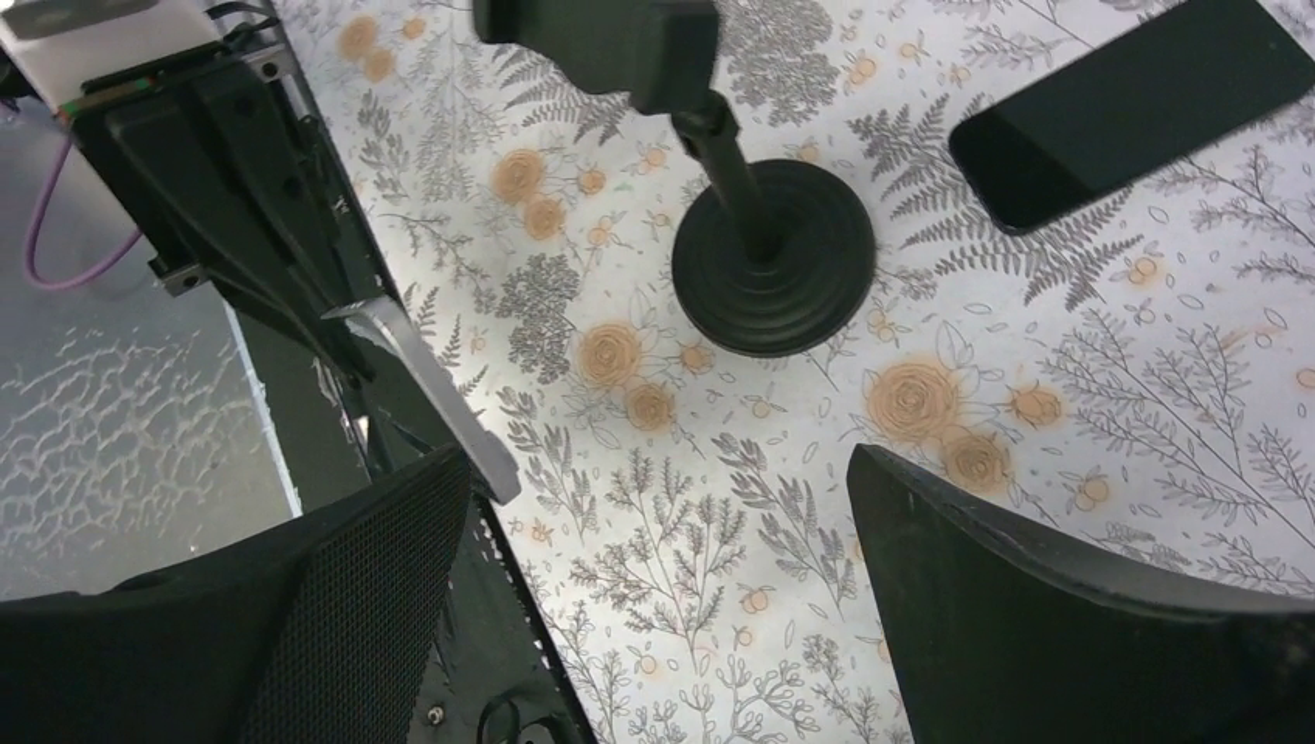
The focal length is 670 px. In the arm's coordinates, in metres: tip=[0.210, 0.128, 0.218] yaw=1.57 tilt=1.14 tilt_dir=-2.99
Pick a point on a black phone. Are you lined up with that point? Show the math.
Black phone: at (1207, 65)
Where the gripper would land if lowered straight down: (799, 507)
Error right in the picture ≈ 0.208 m
Error up in the picture ≈ 0.203 m
Picture right, in the arm's axes = (cos(yaw), sin(yaw)) = (cos(1.57), sin(1.57)) = (0.001, 1.000)
Picture up, in the arm's axes = (-sin(yaw), cos(yaw)) = (-1.000, 0.001)
Move = error right × picture right + error up × picture up = 0.208 × (0.001, 1.000) + 0.203 × (-1.000, 0.001) = (-0.203, 0.208) m
Target = tip + move = (0.210, 0.128) + (-0.203, 0.208) = (0.007, 0.336) m
Length of the move = √((-0.203)² + 0.208²) = 0.291 m
Lined up (within 0.02 m)? 0.291 ≥ 0.02, so no
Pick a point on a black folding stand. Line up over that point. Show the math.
Black folding stand: at (774, 254)
Where the gripper would land if lowered straight down: (799, 507)
Error right in the picture ≈ -0.003 m
Error up in the picture ≈ 0.131 m
Picture right, in the arm's axes = (cos(yaw), sin(yaw)) = (cos(1.57), sin(1.57)) = (0.001, 1.000)
Picture up, in the arm's axes = (-sin(yaw), cos(yaw)) = (-1.000, 0.001)
Move = error right × picture right + error up × picture up = -0.003 × (0.001, 1.000) + 0.131 × (-1.000, 0.001) = (-0.131, -0.003) m
Target = tip + move = (0.210, 0.128) + (-0.131, -0.003) = (0.079, 0.125) m
Length of the move = √((-0.131)² + (-0.003)²) = 0.131 m
Lined up before the move (within 0.02 m)? 0.131 ≥ 0.02, so no
